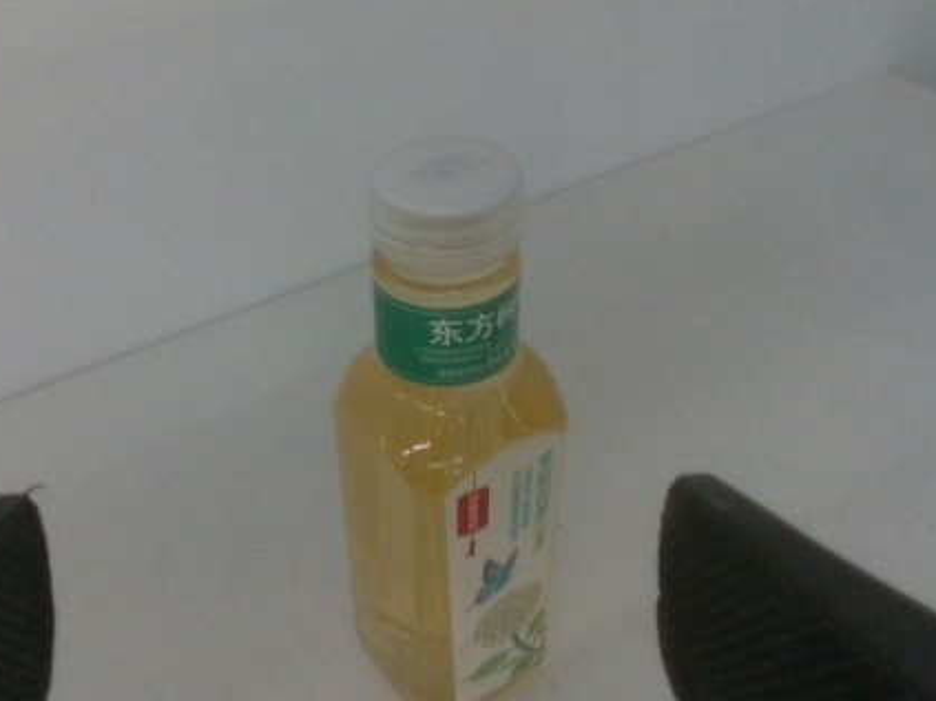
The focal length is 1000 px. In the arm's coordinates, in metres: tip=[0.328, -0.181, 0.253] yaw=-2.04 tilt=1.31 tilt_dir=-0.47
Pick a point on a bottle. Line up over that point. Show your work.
Bottle: pixel (450, 410)
Going straight down, the gripper lands: below the image
Gap right in the image ~ 0.027 m
Gap up in the image ~ 0.127 m
Image right, in the arm's axes = (cos(yaw), sin(yaw)) = (cos(-2.04), sin(-2.04)) = (-0.452, -0.892)
Image up, in the arm's axes = (-sin(yaw), cos(yaw)) = (0.892, -0.452)
Move = gap right * image right + gap up * image up = 0.027 * (-0.452, -0.892) + 0.127 * (0.892, -0.452) = (0.101, -0.081) m
Goal = tip + move = (0.328, -0.181) + (0.101, -0.081) = (0.429, -0.262) m
Distance to move = sqrt(0.101**2 + (-0.081)**2) = 0.129 m
Lined up already (within 0.02 m)? 0.129 >= 0.02, so no
